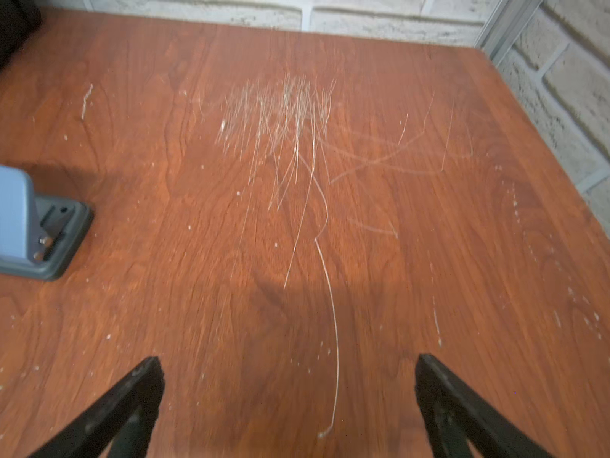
The distance between the lens and the point at x=559, y=318 is 192 mm.
Seen from the camera, the point at x=231, y=88 lies further off than the point at x=166, y=282 by about 104 mm.
The distance of the point at x=550, y=157 from the point at x=559, y=318 is about 180 mm.
